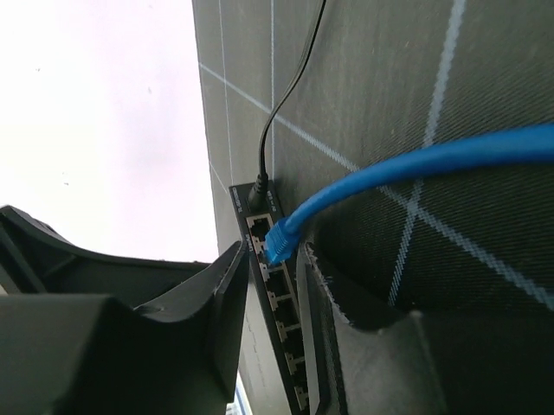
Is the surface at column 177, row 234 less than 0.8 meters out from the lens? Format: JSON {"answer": true}
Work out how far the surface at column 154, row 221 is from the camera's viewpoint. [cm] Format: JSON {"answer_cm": 46.8}
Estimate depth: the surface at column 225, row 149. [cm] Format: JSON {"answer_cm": 30.0}
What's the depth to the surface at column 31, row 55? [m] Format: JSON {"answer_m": 0.338}
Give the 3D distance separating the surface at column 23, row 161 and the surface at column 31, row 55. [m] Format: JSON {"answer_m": 0.115}
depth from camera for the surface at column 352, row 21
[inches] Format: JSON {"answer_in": 3.8}
